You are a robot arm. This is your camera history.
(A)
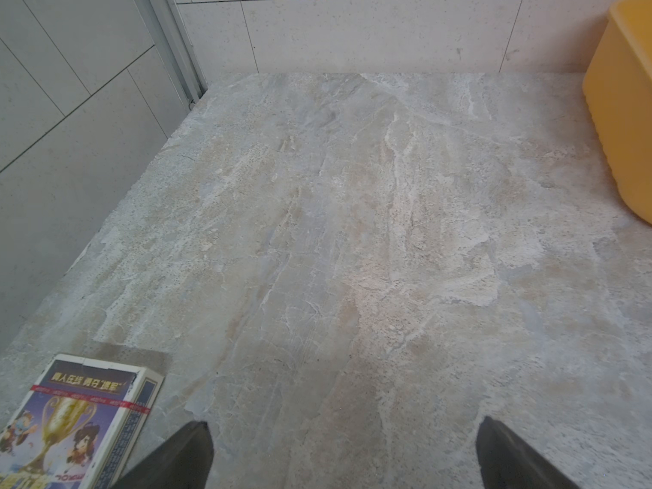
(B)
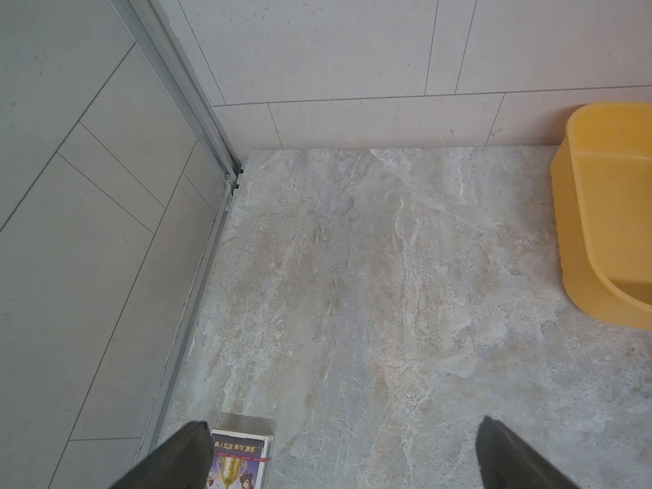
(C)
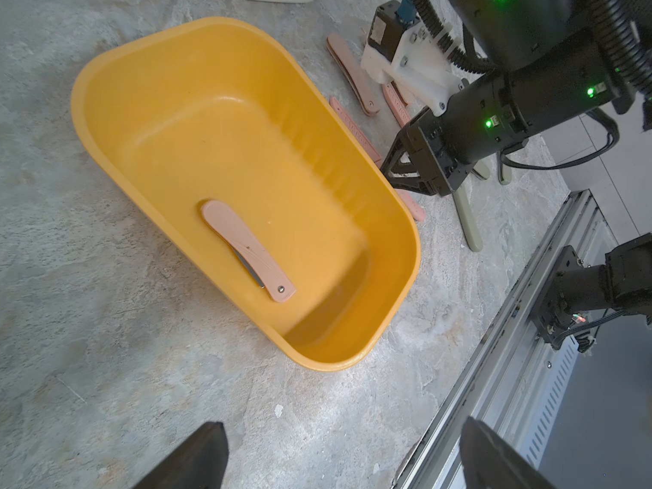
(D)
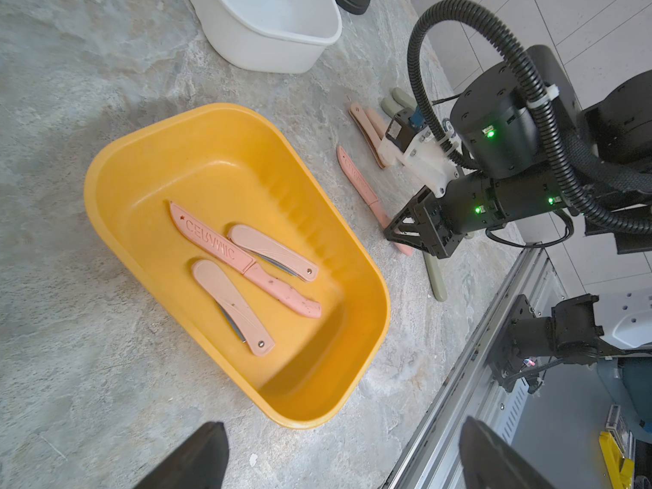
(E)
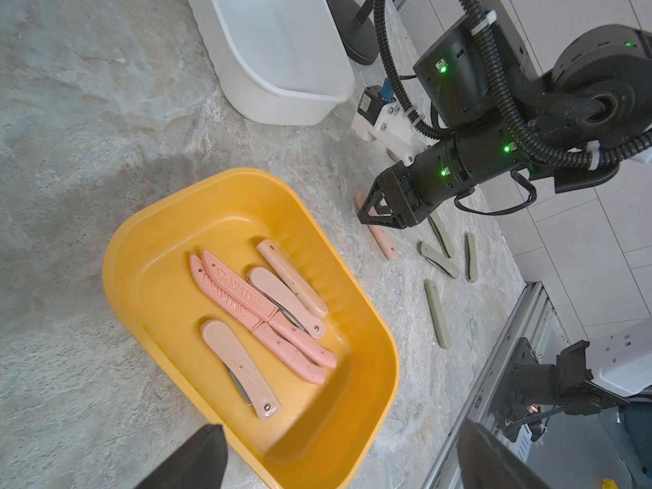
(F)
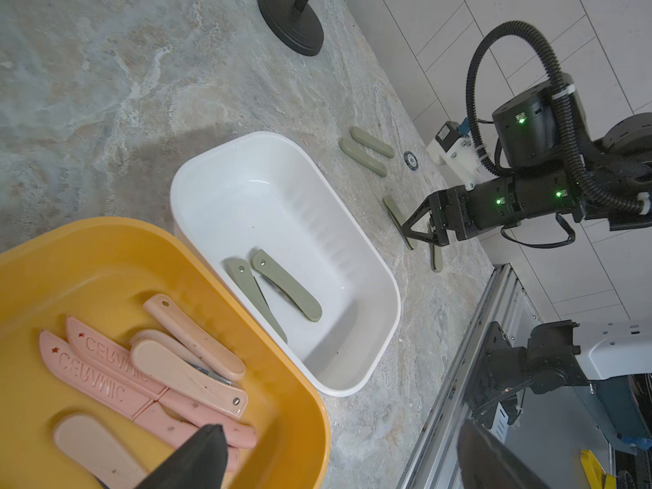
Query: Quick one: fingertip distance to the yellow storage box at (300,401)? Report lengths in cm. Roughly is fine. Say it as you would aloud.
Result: Seventeen centimetres.
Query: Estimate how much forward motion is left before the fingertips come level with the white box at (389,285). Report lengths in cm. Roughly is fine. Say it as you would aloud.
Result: Twenty-three centimetres.
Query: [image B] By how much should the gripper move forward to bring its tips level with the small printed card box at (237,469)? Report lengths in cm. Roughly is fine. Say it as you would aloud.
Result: Nine centimetres.
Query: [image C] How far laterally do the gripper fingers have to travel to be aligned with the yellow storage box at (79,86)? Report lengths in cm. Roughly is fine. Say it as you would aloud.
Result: Left fifteen centimetres.
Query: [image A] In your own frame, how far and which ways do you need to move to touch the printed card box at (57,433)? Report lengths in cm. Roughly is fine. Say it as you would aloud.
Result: Left fourteen centimetres, down four centimetres, forward three centimetres.
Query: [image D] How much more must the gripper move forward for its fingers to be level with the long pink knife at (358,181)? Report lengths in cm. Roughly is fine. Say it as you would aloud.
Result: Thirty-four centimetres.
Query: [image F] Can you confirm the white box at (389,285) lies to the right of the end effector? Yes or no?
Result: Yes.
